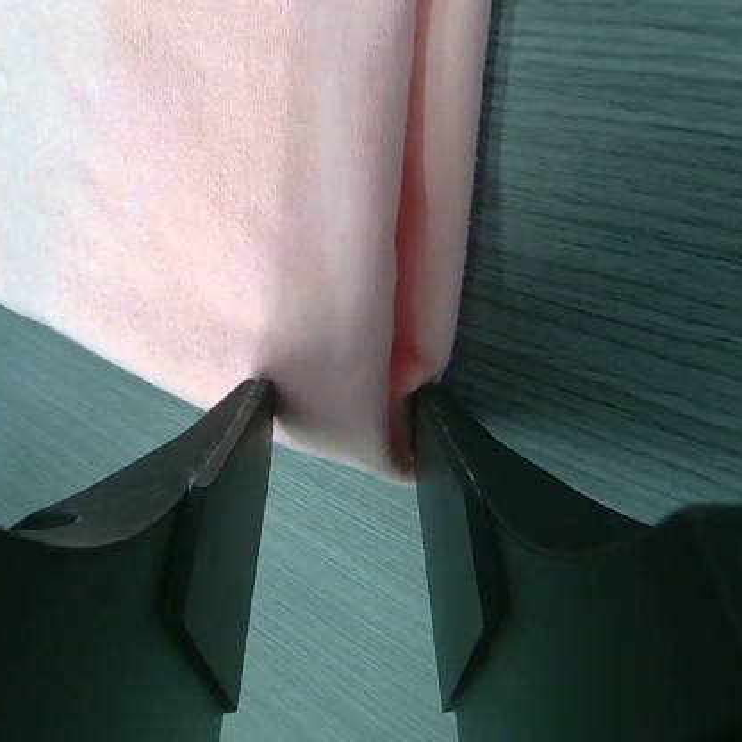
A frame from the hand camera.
hand lateral shift for the fabric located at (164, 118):
Left by 0.039 m.
the fabric z-depth:
0.153 m.
